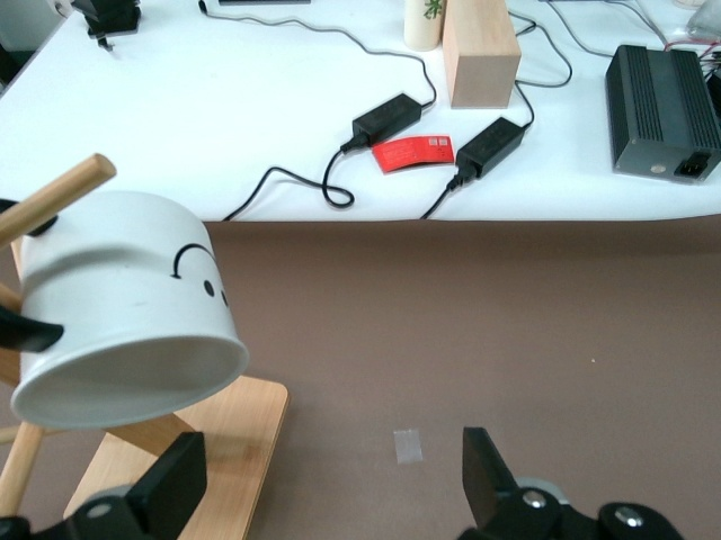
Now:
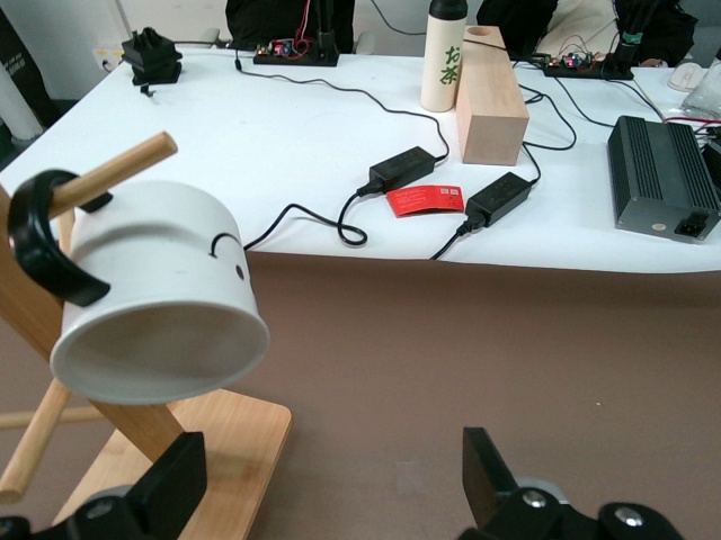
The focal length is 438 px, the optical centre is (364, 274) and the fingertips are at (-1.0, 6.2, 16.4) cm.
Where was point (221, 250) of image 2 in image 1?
[186, 267]
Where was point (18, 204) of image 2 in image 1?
out of view
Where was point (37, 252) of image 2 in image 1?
out of view
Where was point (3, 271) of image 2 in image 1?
out of view
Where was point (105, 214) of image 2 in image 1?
[52, 238]
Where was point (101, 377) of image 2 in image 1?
[76, 407]
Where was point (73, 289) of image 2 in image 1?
[22, 338]
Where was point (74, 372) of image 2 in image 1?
[44, 409]
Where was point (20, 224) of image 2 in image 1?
out of view
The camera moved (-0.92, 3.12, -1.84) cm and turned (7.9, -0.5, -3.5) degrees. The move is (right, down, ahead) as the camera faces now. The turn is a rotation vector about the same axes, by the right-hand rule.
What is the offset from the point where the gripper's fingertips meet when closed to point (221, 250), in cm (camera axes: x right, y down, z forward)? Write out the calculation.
In image 1: (186, 267)
Lens distortion: small
Corrected for the turn = (186, 267) rotated by (-7.9, 0.5, 3.5) degrees = (188, 317)
Disparity in y = 317 - 250 = 67 px
Pixels from centre = 317 - 274 = 43 px
Depth = (focal length * move down - pixels from centre * move ahead) / disparity = (438 * 3.12 - 43 * (-1.84)) / 67 = (1366.56 - (-79.12)) / 67 = 1445.68 / 67 = 21.6 cm
Right of the camera = (x - centre x) * depth / focal length = (221 - 364) * 21.6 / 438 = -7.1 cm
Down from the camera = (y - centre y) * depth / focal length = (250 - 274) * 21.6 / 438 = -1.2 cm
Offset = (right, down, depth) - fingertips = (-7.1, -1.2, 21.6) - (-1.0, 6.2, 16.4) = (-6.1, -7.4, 5.2) cm
Between the fingers? no
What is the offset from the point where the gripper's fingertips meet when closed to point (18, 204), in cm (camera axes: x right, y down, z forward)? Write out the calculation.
In image 1: out of view, so can't triangulate
Estimated depth ~ 16.9 cm
Right of the camera ~ -13.5 cm
Down from the camera ~ -2.8 cm
Offset = (right, down, depth) - fingertips = (-13.5, -2.8, 16.9) - (-1.0, 6.2, 16.4) = (-12.5, -9.0, 0.5) cm
Between the fingers? no
